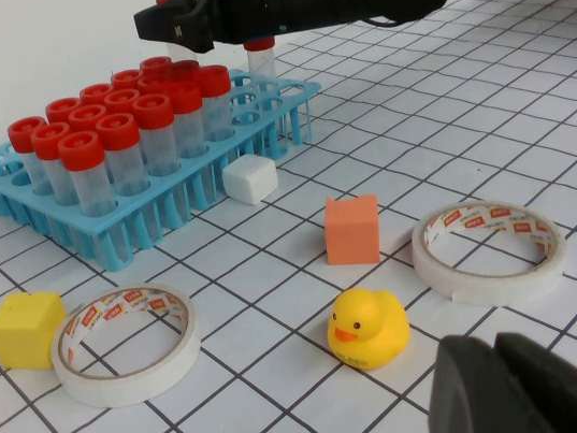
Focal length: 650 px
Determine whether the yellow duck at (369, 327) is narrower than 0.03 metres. no
